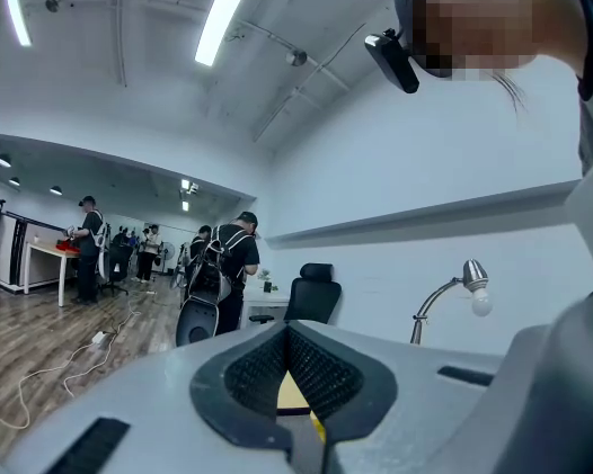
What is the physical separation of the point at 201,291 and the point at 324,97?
244.4 centimetres

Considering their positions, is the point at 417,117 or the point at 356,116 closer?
the point at 417,117

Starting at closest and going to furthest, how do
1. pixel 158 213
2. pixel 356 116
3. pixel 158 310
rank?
pixel 356 116 → pixel 158 310 → pixel 158 213

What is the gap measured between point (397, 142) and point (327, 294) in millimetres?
1304

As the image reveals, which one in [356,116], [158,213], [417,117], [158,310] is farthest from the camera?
[158,213]

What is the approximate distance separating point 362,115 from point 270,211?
1.696 metres

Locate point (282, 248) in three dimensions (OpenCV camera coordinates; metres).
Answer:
(-0.190, 0.154, 2.299)

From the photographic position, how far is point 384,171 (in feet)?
3.673

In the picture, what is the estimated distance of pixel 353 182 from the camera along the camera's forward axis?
134.0cm

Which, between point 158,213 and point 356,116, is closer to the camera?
point 356,116

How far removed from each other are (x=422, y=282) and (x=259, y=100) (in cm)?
282.8

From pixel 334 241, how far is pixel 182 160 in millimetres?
2297

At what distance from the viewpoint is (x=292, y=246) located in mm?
2121

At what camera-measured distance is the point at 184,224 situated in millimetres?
4278

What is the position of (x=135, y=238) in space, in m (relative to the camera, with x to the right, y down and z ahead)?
(-4.538, 0.022, 3.668)

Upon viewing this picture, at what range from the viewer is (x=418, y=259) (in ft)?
3.177

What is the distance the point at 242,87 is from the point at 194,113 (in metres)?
0.935

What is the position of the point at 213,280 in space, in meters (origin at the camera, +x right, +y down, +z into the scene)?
(-0.612, 0.329, 1.154)

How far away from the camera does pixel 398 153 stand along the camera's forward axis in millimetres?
1045

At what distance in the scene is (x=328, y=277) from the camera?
1435 mm

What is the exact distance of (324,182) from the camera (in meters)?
1.638

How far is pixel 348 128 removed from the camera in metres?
1.484

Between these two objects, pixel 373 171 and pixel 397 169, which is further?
pixel 373 171
